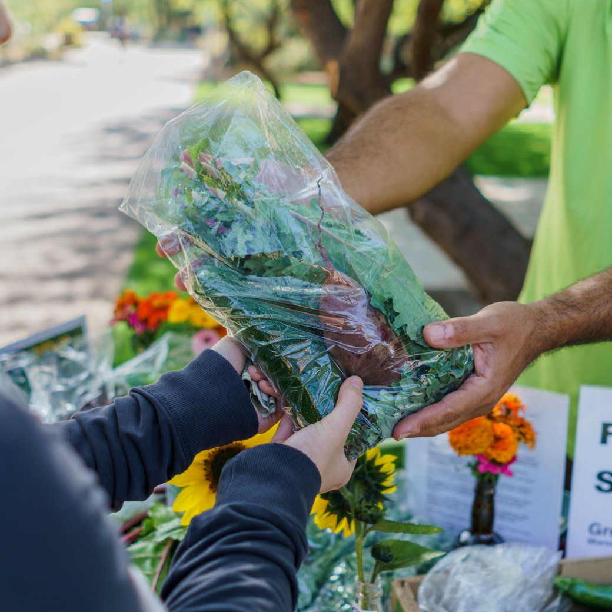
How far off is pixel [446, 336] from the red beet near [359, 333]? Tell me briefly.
Looks like 0.10 meters.
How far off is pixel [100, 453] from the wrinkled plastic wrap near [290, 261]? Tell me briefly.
Looks like 0.29 meters.
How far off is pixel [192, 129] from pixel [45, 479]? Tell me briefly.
Looks like 0.50 meters.
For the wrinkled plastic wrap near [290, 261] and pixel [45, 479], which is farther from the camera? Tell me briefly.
That would be the wrinkled plastic wrap near [290, 261].
